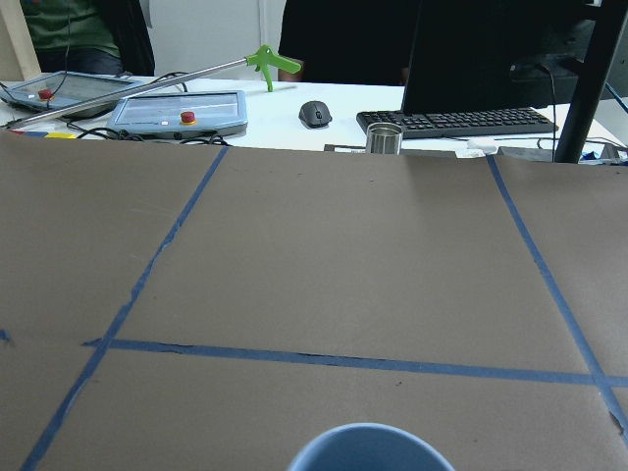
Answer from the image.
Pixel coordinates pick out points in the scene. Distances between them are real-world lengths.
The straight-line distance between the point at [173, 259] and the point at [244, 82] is 95cm.
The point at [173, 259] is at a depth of 47cm.
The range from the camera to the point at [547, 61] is 73cm.
